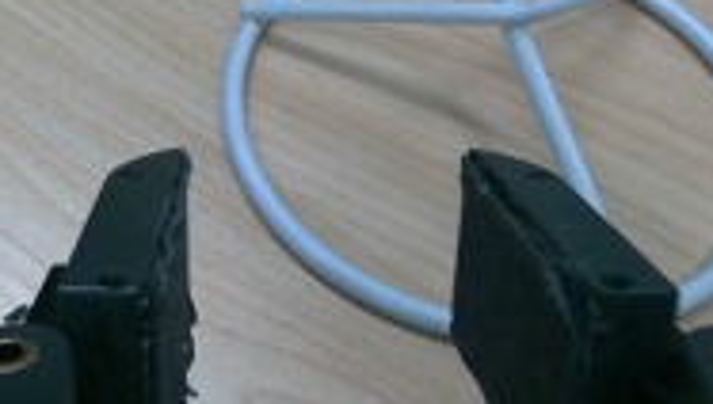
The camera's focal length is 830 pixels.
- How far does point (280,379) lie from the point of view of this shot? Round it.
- 7in, roughly.
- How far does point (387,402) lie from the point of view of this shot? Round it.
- 7in, roughly.
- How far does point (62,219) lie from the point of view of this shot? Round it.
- 7in, roughly.
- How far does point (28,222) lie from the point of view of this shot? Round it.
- 7in, roughly.
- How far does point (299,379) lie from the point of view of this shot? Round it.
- 7in, roughly.
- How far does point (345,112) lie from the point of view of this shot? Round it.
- 8in, roughly.
